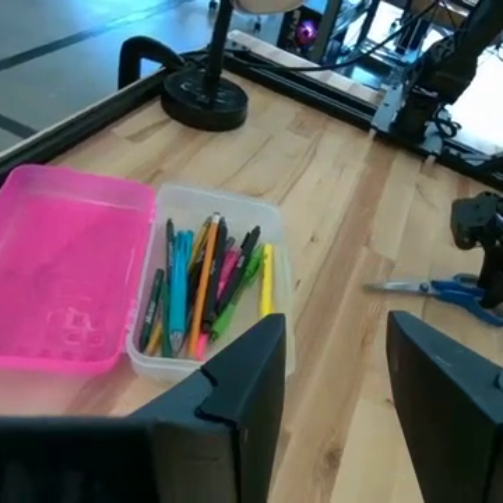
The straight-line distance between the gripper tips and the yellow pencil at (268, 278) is 34.5 cm.
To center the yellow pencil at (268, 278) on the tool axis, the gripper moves 4.0 cm left and 12.0 cm down.
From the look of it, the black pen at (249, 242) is 48.3 cm from the camera.
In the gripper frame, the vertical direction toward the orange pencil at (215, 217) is down.
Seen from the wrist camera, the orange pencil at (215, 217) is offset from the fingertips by 9.9 cm left.
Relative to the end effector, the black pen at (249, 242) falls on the left.
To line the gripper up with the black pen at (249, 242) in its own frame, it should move 6.3 cm left and 9.6 cm down.
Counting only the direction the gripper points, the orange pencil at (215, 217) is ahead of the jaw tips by 37.2 cm.
